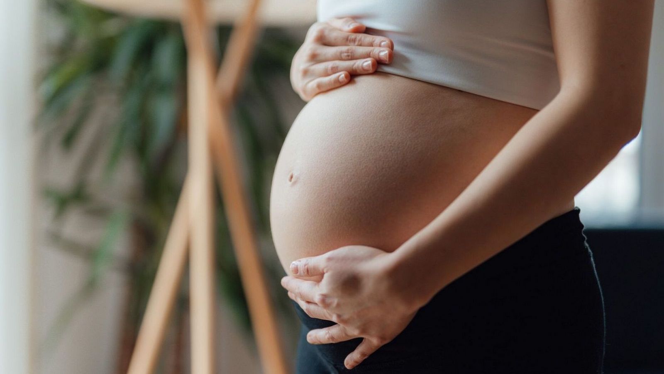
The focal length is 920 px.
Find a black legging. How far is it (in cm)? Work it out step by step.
Pixel: (494, 316)
Endpoints: (298, 372), (598, 287)
Size in pixels = √((598 - 298)² + (372 - 287)²) = 312 px
Real size ≈ 27.0 cm
Distance from the camera = focal length × real size / size in pixels = 920 × 27.0 / 312 = 79.6 cm
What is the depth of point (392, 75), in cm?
85.7
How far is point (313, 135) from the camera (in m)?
0.897
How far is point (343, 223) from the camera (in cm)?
83.6
